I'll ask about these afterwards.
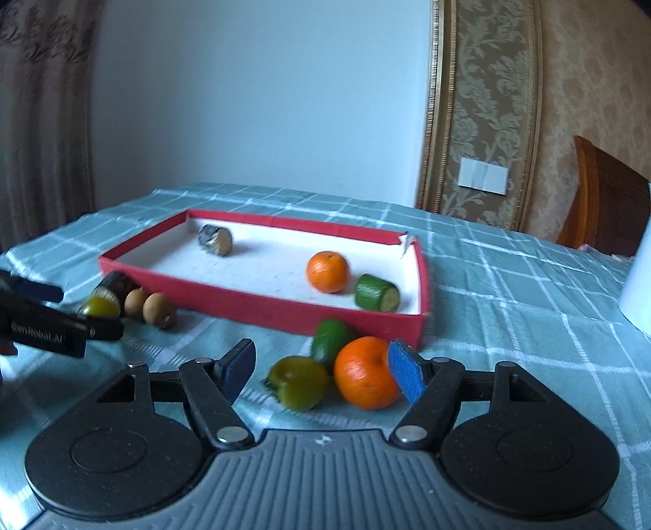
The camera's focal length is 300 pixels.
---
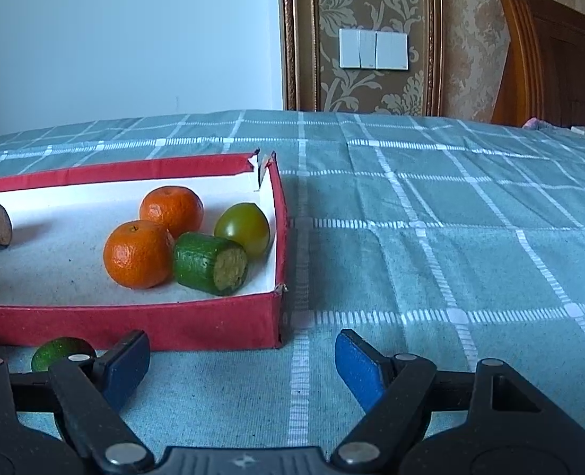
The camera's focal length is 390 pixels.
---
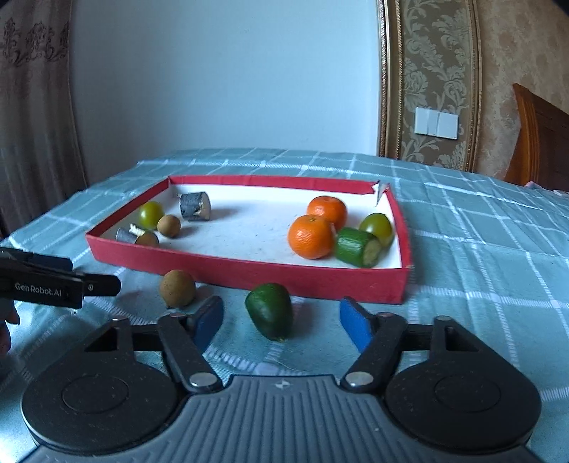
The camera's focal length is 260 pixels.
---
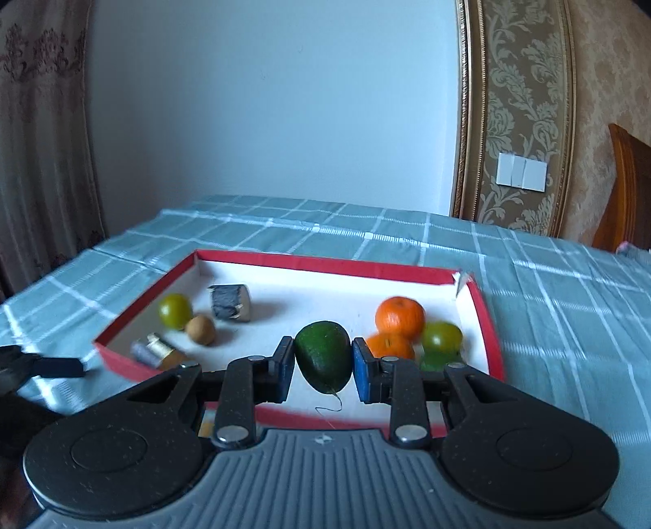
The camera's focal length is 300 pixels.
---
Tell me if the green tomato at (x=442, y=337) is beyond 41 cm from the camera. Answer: Nope
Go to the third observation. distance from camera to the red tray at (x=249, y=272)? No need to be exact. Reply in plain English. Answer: It's about 19 cm away.
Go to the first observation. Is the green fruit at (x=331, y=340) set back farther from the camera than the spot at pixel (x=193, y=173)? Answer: Nope
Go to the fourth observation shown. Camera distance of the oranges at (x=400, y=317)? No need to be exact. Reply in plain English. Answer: Roughly 24 cm.
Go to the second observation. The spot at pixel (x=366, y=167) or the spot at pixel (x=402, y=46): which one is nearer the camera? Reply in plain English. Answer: The spot at pixel (x=366, y=167), it seems.
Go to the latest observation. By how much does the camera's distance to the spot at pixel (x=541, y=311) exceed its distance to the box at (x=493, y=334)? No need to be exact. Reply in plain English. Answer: Something like 7 cm.
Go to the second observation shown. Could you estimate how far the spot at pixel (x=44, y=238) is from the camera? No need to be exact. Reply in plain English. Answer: About 26 cm.
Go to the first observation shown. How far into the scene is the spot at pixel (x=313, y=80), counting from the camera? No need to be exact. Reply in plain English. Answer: Somewhere near 78 cm.
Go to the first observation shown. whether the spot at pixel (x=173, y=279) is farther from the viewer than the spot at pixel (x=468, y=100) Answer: Nope
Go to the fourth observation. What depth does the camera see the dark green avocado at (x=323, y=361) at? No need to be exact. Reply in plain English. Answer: Maybe 12 cm.
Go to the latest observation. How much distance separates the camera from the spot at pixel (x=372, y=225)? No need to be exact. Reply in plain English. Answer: It's roughly 51 cm from the lens.
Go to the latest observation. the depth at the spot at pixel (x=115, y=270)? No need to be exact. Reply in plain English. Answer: 37 cm, roughly.
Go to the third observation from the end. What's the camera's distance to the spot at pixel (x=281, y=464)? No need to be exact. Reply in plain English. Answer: Roughly 5 cm from the viewpoint.
